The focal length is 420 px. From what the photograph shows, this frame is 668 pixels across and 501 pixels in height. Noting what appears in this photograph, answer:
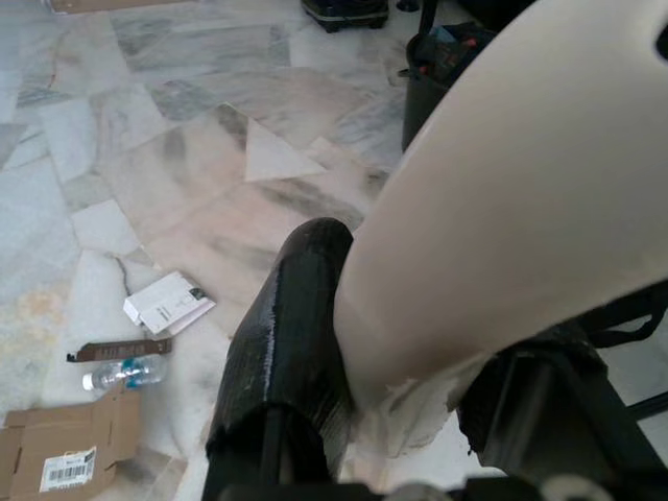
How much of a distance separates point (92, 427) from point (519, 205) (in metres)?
0.859

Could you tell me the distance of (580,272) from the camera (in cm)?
6.2

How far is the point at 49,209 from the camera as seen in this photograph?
1010 mm

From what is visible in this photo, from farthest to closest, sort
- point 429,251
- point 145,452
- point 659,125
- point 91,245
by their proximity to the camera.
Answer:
point 91,245 → point 145,452 → point 429,251 → point 659,125

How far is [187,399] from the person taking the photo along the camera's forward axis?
2.509 feet

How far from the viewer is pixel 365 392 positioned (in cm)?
7.5

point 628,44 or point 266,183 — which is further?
point 266,183

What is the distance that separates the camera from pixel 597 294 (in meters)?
0.065

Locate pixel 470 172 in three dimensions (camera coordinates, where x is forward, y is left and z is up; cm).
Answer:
(6.3, -2.0, 1.1)

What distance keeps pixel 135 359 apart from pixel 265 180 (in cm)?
52.7

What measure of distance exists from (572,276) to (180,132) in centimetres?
125.9

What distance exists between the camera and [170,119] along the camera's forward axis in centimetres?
121.7

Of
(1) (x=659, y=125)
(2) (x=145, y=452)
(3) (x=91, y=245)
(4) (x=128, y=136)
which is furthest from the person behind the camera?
(4) (x=128, y=136)

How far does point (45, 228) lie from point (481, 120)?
1152mm

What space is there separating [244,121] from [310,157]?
0.794ft

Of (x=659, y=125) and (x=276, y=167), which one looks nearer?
(x=659, y=125)

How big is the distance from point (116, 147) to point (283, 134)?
45.4 cm

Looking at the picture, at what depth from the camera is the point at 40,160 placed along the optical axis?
3.618ft

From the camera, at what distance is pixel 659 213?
0.054 meters

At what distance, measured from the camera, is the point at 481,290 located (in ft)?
0.229

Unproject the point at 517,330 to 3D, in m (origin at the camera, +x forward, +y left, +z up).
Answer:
(0.075, -0.033, -0.016)

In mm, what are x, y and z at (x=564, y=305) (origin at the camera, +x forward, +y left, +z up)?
(68, -37, -10)

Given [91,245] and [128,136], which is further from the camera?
[128,136]
